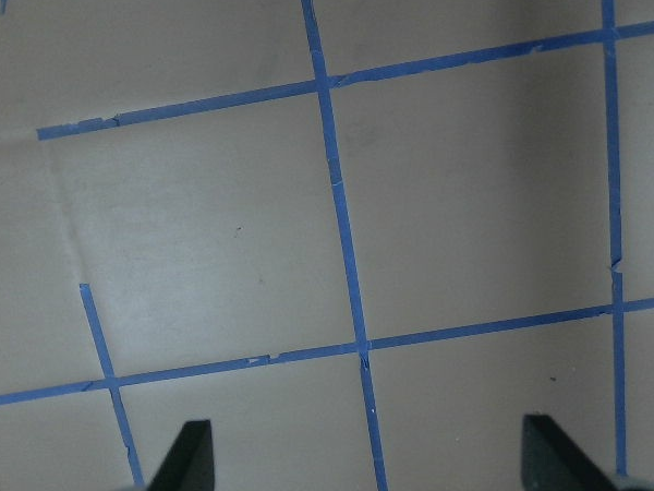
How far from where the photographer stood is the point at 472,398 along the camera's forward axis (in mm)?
495

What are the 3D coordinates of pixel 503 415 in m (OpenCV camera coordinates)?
(0.173, 0.167, 0.499)

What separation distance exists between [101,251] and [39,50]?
0.581 feet

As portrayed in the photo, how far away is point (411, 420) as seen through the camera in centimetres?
50.2

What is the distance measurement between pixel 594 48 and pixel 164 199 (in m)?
0.39

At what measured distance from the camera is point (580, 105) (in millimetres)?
428

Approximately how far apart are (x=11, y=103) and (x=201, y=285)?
225 mm

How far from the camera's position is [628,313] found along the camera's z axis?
0.47 meters

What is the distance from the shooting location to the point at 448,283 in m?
0.47

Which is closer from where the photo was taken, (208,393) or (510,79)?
(510,79)

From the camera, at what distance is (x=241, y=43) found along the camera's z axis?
42.0cm

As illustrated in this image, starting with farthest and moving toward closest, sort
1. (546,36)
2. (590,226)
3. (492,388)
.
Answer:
1. (492,388)
2. (590,226)
3. (546,36)

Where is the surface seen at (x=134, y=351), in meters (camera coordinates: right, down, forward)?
(-0.185, 0.102, 0.487)

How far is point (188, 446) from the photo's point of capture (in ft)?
0.42

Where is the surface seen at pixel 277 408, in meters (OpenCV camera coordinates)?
(-0.049, 0.161, 0.500)

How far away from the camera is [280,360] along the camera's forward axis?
48.8 centimetres

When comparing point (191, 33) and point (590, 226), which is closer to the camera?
point (191, 33)

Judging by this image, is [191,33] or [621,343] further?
[621,343]

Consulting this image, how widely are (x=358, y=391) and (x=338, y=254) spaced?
5.47 inches

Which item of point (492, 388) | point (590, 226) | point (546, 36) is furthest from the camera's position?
point (492, 388)

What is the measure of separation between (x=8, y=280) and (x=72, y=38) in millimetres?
228

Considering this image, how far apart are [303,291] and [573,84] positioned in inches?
11.53

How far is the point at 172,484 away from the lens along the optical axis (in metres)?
0.11
